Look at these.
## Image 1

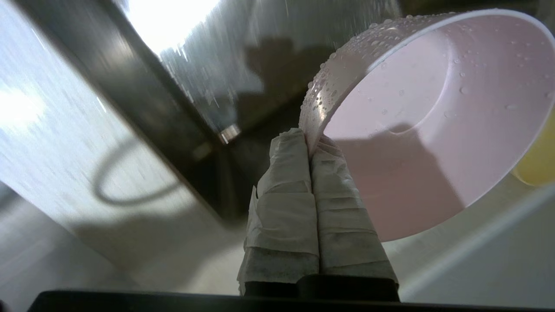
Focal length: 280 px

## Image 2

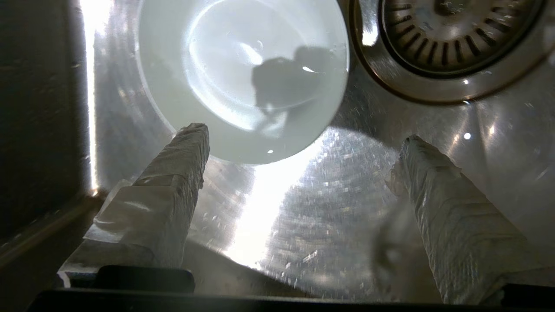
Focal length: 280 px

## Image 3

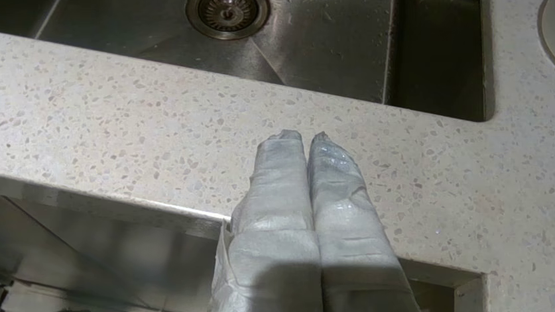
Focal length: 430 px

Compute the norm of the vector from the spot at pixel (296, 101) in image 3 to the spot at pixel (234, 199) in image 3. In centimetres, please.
7.8
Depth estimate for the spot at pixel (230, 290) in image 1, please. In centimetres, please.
31.9
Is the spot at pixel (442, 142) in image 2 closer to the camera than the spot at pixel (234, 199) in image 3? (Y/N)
Y
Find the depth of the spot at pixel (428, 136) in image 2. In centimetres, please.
19.8
